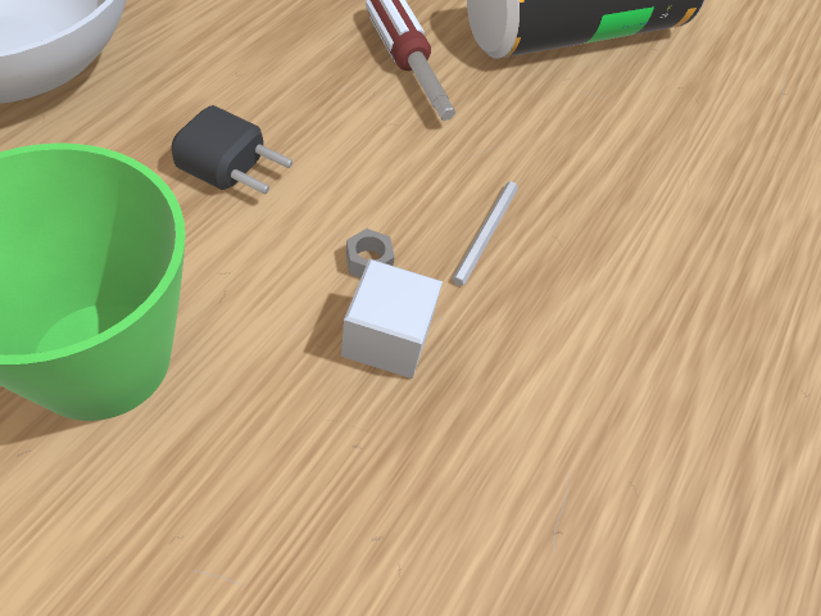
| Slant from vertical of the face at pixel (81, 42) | 17° |
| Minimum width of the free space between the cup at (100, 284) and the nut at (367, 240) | 75 mm |
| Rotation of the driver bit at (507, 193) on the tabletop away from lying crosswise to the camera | 64° |
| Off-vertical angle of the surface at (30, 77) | 25° |
